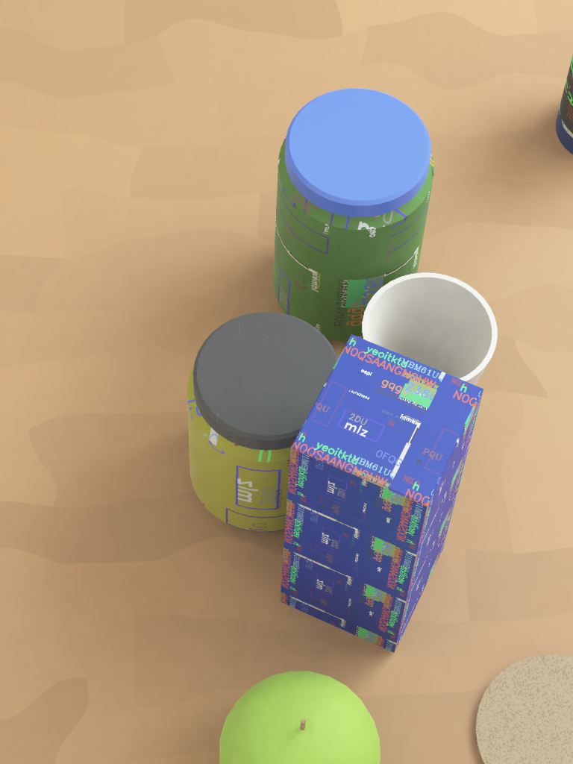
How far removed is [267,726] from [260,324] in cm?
21.6

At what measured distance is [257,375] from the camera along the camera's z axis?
0.97m

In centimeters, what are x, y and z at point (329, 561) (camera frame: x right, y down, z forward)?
(2.2, 9.4, 95.6)

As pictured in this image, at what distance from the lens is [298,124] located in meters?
1.02

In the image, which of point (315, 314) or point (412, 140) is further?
point (315, 314)

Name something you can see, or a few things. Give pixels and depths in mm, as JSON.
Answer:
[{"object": "box", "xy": [374, 490], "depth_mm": 866}]

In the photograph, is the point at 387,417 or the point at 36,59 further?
the point at 36,59

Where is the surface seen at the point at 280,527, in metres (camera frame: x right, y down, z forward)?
(-0.004, 0.083, 1.043)

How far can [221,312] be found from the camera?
1.12 m

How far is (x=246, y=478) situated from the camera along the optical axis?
3.245ft

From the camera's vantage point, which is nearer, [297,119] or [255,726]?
[255,726]

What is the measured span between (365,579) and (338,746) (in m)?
0.09

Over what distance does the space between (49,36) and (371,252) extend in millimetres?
329

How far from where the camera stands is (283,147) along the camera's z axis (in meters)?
1.03

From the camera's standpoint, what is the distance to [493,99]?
121.4 centimetres

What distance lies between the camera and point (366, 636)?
101.6cm

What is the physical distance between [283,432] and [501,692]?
7.63 inches

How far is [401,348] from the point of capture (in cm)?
109.5
